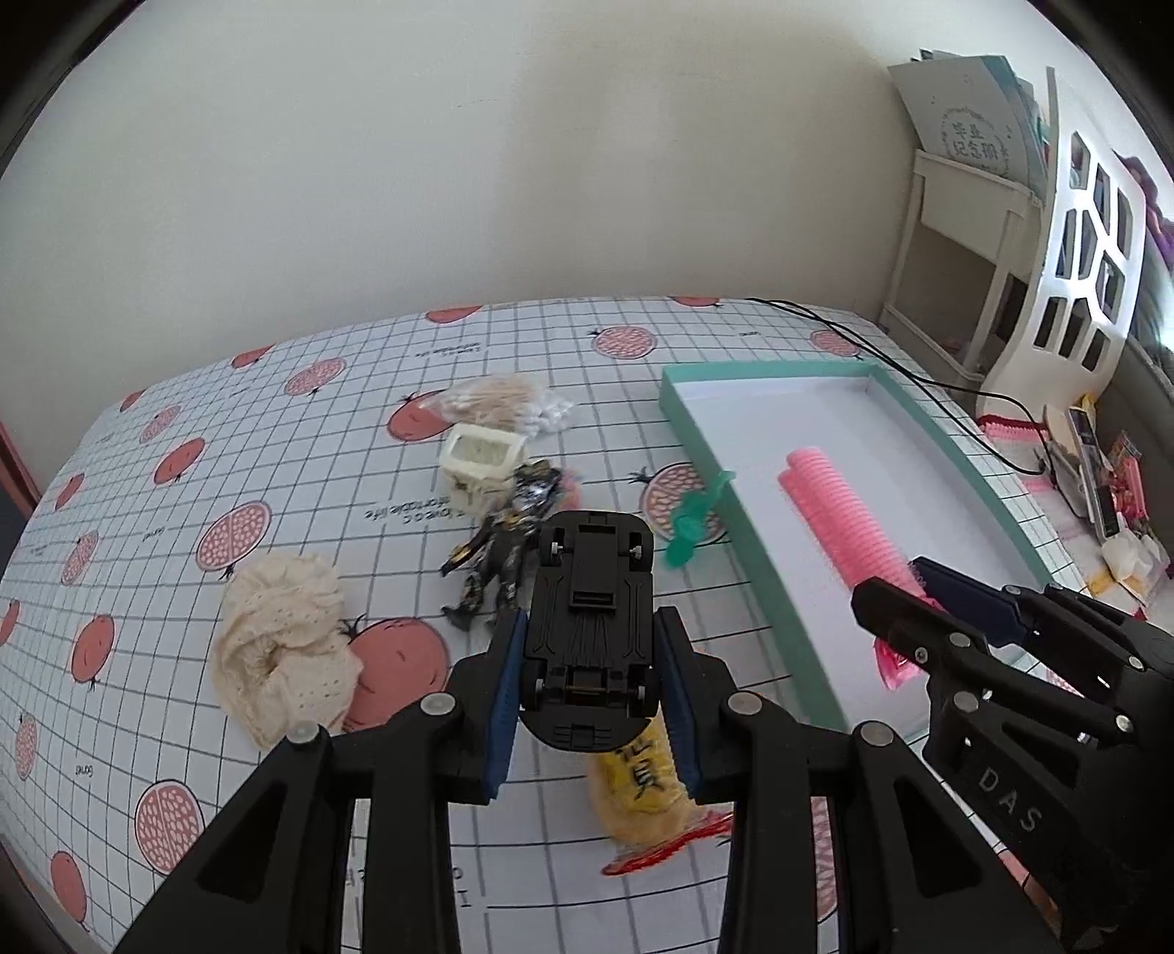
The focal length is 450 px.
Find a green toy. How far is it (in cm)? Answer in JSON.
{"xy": [690, 525], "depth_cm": 22.4}
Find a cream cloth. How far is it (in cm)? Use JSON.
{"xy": [287, 654], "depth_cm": 17.4}
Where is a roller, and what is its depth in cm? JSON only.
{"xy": [844, 514], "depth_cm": 17.6}
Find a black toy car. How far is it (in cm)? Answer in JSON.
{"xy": [588, 617], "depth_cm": 11.5}
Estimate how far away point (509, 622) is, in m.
0.11
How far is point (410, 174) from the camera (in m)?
0.41
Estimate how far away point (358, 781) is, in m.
0.06
